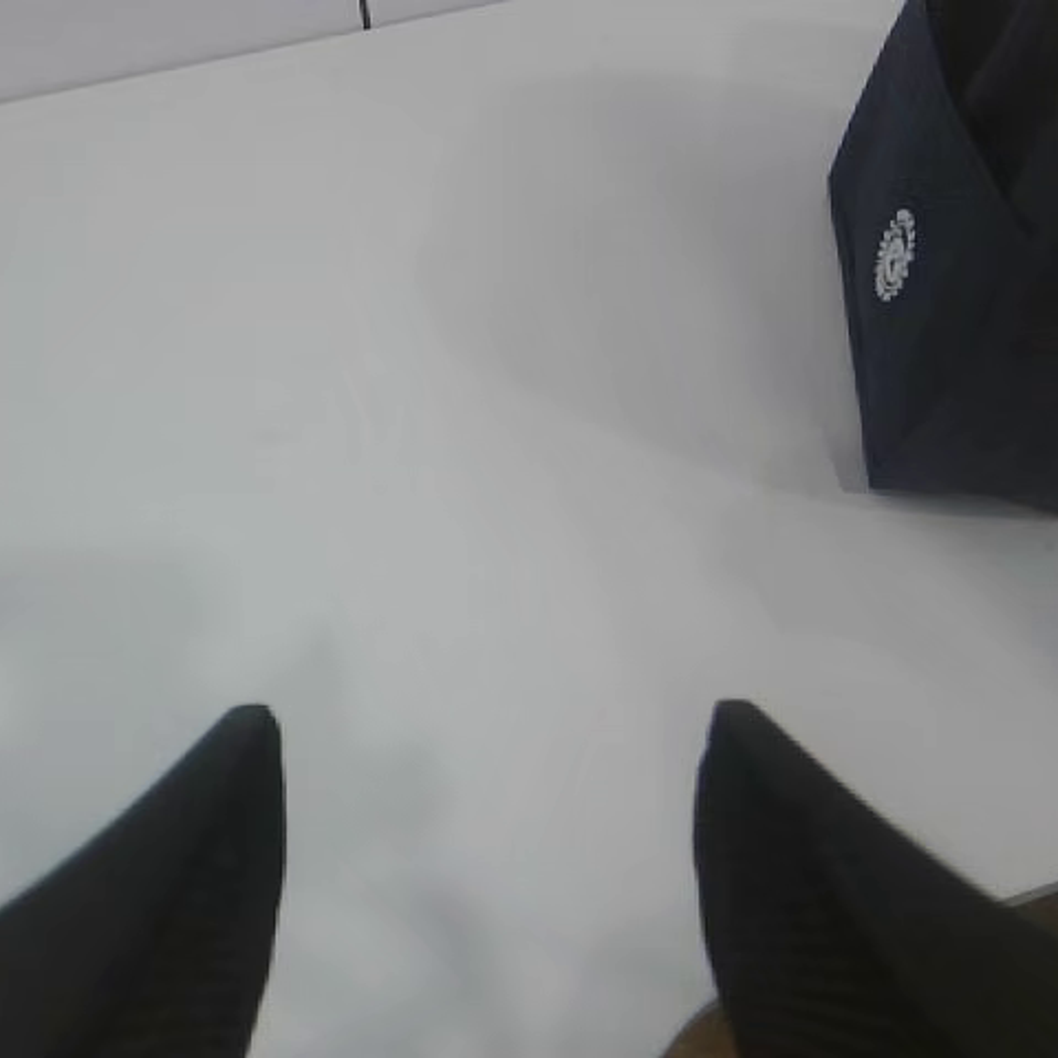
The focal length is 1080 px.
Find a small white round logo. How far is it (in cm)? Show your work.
Pixel: (895, 254)
Edges: (881, 298), (909, 209)
Apparent size = sqrt((909 - 881)**2 + (298 - 209)**2) = 93 px
Actual size ~ 3.7 cm
Depth = focal length * actual size / apparent size = 1080 * 3.7 / 93 = 43.0 cm
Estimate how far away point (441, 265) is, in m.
0.56
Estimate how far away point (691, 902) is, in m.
0.36
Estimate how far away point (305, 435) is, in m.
0.50
